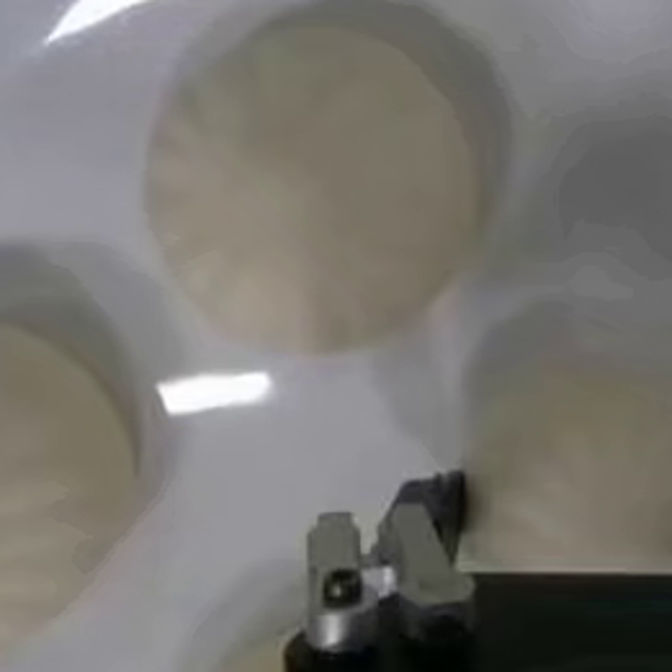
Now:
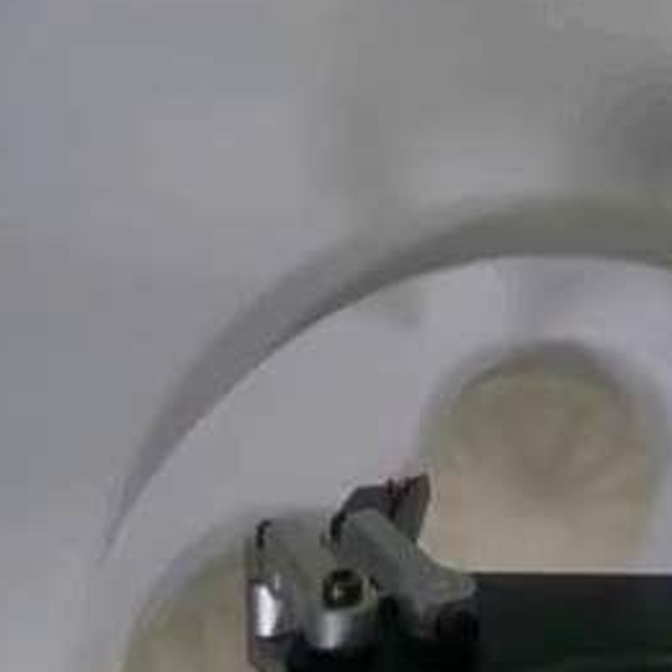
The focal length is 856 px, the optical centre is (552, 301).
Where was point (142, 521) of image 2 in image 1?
out of view
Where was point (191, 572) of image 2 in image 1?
out of view
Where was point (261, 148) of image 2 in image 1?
out of view
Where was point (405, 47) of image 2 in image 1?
out of view
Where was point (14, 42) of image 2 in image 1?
out of view
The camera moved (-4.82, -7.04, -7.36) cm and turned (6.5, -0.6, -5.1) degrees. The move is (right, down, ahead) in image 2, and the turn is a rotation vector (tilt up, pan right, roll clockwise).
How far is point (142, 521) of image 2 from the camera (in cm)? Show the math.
In image 1: out of view, so can't triangulate
Depth ~ 26.7 cm
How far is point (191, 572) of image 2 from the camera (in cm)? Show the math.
In image 1: out of view, so can't triangulate
Depth ~ 27.5 cm
